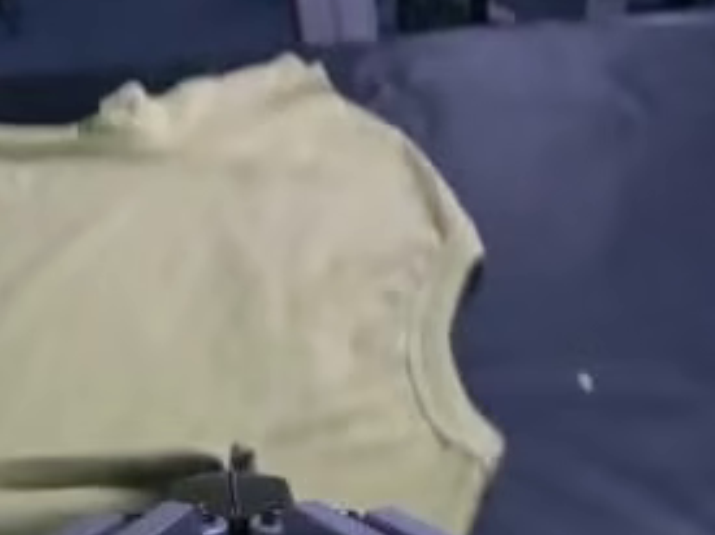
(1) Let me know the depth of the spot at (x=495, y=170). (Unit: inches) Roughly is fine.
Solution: 20 inches
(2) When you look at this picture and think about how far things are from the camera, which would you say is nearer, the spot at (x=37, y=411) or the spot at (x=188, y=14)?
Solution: The spot at (x=37, y=411)
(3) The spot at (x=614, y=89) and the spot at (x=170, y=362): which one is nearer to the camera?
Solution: The spot at (x=170, y=362)
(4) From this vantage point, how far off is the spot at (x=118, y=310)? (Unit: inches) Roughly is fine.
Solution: 17 inches
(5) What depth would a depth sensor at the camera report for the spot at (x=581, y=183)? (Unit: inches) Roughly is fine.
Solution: 20 inches
